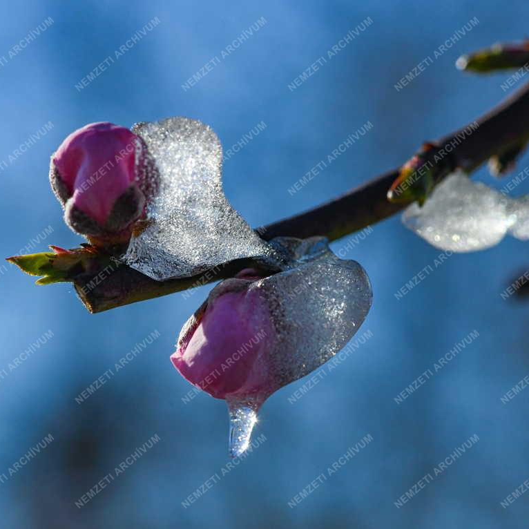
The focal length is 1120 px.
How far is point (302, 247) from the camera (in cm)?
12.0
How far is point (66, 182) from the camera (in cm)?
11.7
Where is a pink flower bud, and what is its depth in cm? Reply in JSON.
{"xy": [230, 344], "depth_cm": 11.5}
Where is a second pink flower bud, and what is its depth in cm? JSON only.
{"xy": [101, 181], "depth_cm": 11.4}
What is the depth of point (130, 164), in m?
0.116
